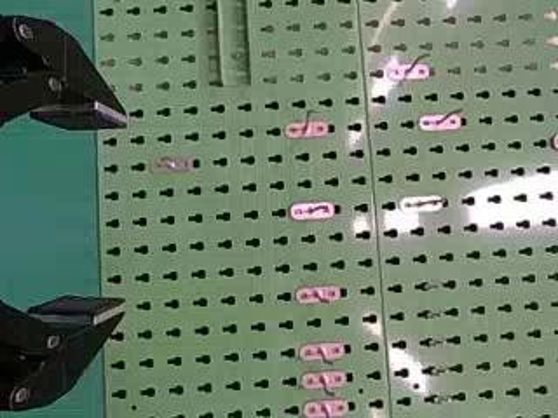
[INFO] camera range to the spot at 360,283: 69.8 centimeters
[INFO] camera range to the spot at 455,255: 70.2 centimeters
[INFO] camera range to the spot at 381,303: 69.6 centimeters
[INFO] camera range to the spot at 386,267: 70.1 centimeters
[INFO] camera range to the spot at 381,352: 69.0 centimeters
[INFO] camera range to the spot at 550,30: 73.3 centimeters
